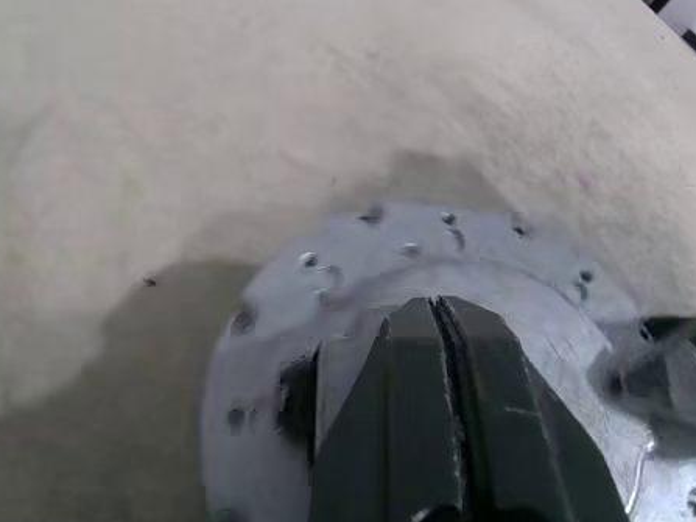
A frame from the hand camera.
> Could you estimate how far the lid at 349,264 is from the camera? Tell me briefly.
Roughly 121 millimetres from the viewpoint.
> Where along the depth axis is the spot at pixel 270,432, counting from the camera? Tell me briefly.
The camera is 92 millimetres from the spot at pixel 270,432.
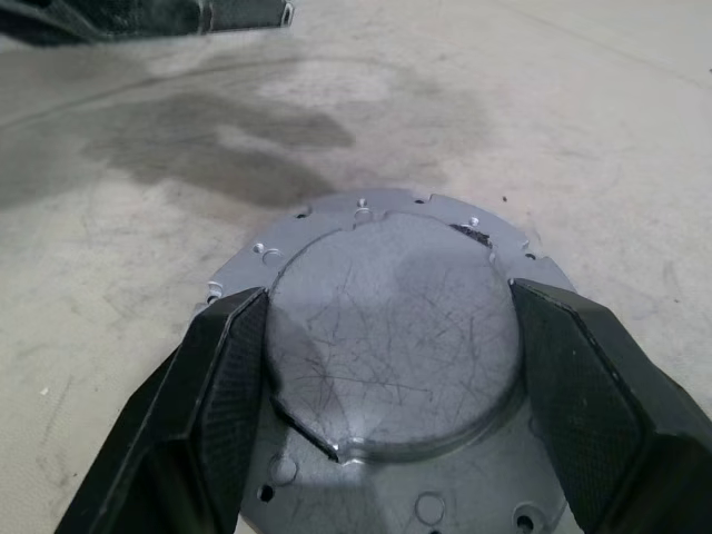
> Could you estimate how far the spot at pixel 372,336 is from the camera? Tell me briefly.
Roughly 98 millimetres from the viewpoint.
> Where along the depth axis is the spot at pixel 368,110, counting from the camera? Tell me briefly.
The camera is 238 millimetres from the spot at pixel 368,110.
